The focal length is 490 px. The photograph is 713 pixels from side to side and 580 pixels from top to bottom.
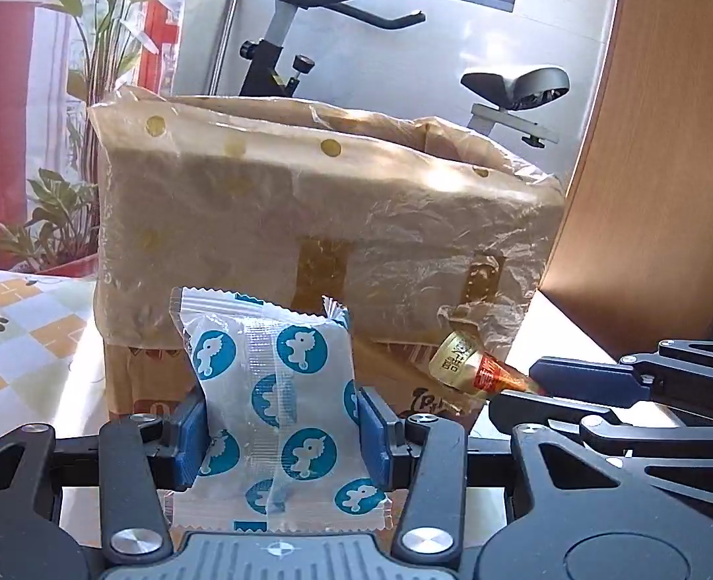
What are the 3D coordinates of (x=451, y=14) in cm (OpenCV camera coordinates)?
(28.1, -73.2, 116.8)

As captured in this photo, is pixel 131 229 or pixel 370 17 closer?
pixel 131 229

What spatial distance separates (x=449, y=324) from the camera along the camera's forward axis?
0.323 metres

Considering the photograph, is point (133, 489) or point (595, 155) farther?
point (595, 155)

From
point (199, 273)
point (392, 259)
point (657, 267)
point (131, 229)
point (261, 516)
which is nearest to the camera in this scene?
point (261, 516)

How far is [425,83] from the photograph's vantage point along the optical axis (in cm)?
126.6

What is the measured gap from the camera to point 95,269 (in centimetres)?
100.5

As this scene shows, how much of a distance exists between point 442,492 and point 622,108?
70.5 cm

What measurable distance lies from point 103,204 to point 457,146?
31.3 cm

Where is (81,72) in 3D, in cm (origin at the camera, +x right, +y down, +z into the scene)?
(-51.0, -41.9, 76.7)

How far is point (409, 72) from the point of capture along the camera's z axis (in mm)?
1273

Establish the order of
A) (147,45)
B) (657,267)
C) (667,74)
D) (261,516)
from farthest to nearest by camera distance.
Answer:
(147,45)
(657,267)
(667,74)
(261,516)

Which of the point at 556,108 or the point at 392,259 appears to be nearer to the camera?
the point at 392,259

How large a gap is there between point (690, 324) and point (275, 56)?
1.092 m

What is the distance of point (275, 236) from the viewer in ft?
0.842

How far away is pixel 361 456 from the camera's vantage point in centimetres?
13.8

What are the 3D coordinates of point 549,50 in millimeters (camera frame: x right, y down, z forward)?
(519, -602, 1099)

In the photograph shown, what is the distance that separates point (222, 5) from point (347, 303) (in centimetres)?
150.8

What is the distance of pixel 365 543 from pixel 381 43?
55.83 inches

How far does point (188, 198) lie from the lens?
232 mm

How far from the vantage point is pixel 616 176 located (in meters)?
0.634

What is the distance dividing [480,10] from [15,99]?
112.3 cm

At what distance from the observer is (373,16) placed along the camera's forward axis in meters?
1.199
